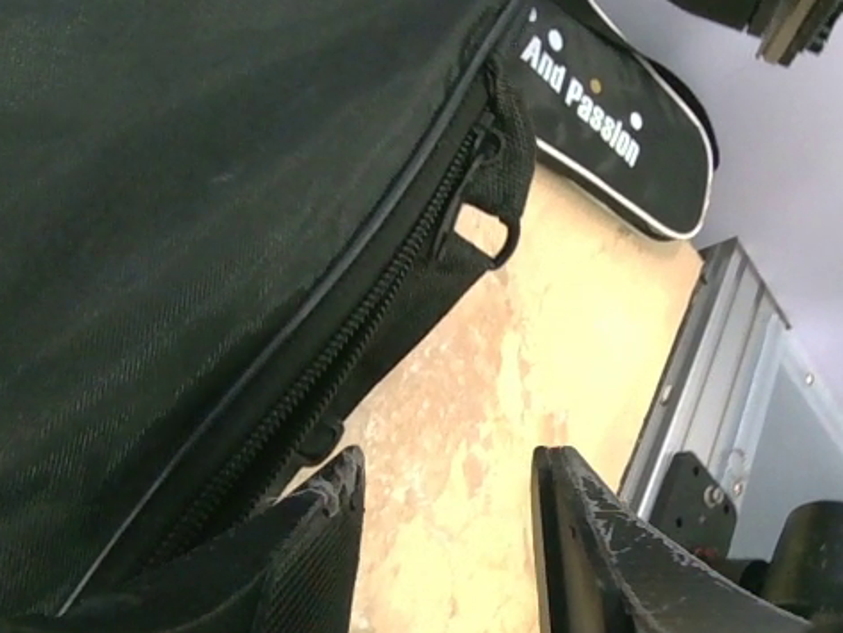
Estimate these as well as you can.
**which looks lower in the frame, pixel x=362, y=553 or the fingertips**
pixel x=362, y=553

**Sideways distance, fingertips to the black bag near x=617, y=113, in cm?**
right 7.8 cm

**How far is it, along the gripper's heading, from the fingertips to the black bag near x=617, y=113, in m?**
approximately 0.342 m

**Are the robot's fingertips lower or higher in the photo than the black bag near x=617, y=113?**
lower

